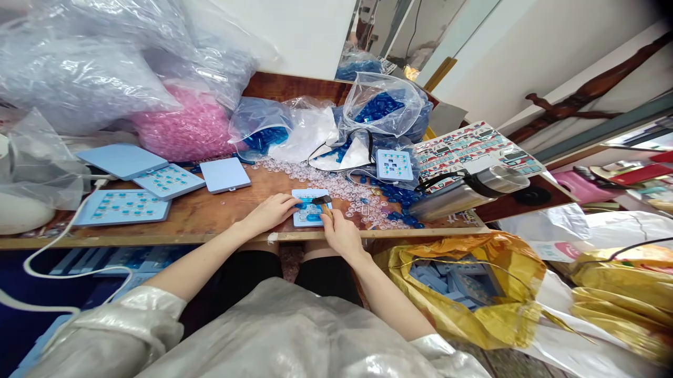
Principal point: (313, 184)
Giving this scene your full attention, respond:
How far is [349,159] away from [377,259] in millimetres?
467

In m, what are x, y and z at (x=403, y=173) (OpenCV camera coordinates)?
(0.260, -0.042, 0.484)

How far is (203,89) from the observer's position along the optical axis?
17.59 inches

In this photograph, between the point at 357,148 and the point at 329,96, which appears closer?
the point at 357,148

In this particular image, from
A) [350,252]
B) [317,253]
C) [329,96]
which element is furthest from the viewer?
[329,96]

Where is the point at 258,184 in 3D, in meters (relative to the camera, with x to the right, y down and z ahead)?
(-0.154, -0.003, 0.465)

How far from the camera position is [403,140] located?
1.800 ft

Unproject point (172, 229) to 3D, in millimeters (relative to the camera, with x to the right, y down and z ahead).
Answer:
(-301, 127, 354)

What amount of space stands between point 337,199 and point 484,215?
428 mm

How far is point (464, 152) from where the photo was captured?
479 mm

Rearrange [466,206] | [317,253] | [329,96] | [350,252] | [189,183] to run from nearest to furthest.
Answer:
[350,252] → [466,206] → [189,183] → [317,253] → [329,96]

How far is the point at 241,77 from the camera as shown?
0.506m

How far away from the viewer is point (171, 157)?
1.432 feet

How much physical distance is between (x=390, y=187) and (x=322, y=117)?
39.3cm

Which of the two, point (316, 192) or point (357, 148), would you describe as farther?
point (357, 148)

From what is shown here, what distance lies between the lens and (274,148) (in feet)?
1.717

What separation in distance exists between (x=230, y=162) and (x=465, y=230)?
0.697 m

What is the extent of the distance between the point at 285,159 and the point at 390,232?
0.389 m

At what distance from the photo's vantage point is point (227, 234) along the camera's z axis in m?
0.296

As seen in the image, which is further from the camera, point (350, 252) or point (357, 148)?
point (357, 148)

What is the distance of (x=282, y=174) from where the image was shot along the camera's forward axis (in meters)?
0.498

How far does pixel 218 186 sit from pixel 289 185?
0.178m

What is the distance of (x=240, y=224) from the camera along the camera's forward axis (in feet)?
1.014
